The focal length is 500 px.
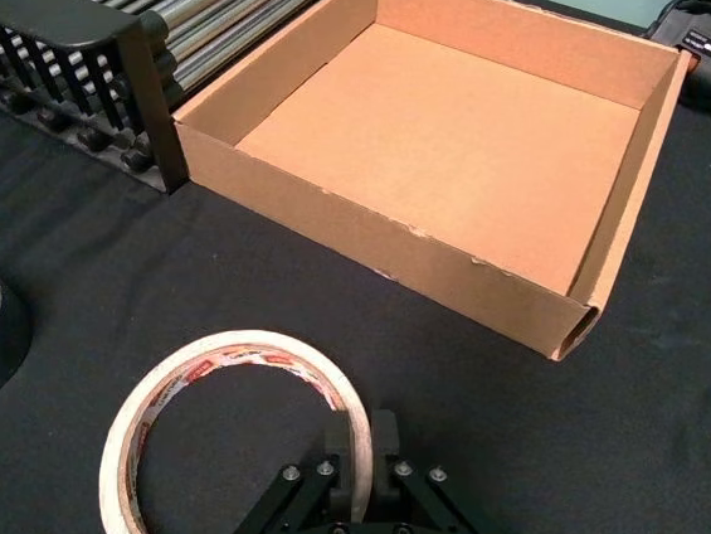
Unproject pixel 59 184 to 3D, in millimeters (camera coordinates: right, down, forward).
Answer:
(-154, -43, 254)

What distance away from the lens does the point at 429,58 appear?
335 mm

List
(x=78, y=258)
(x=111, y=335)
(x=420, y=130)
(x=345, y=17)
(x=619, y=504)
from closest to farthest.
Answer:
(x=619, y=504) → (x=111, y=335) → (x=78, y=258) → (x=420, y=130) → (x=345, y=17)

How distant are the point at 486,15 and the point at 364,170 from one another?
0.144m

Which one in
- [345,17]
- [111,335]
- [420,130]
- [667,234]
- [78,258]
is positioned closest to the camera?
[111,335]

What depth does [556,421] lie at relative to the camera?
18.8cm

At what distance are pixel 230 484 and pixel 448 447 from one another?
78 millimetres

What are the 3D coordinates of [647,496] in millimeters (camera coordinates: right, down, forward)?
(101, 80, 172)

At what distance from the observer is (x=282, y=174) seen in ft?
0.700

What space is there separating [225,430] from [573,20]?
29.6 centimetres

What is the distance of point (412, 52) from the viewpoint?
0.338 m

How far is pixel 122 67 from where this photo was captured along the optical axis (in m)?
0.193

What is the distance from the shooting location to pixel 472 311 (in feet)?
0.688

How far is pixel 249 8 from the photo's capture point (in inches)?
9.99

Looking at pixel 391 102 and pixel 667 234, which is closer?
pixel 667 234

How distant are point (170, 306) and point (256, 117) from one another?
12.5 centimetres

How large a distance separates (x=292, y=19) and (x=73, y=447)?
25.2cm

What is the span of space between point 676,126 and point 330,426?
0.912 feet

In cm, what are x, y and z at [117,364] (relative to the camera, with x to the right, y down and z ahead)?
(-9.5, 3.9, 19.4)

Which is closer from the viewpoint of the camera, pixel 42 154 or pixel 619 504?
pixel 619 504

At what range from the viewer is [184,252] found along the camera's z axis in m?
0.230

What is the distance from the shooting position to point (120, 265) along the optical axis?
0.224m

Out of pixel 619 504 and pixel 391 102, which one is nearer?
pixel 619 504
